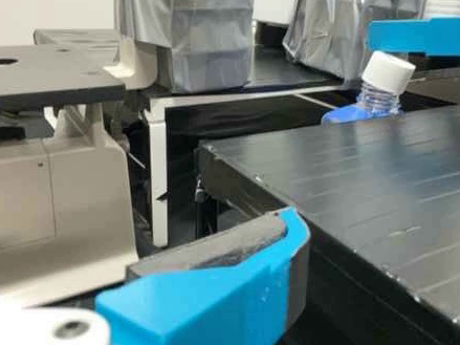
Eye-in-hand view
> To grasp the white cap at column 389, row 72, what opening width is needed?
1.4 inches.
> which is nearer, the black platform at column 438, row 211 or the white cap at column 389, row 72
The black platform.
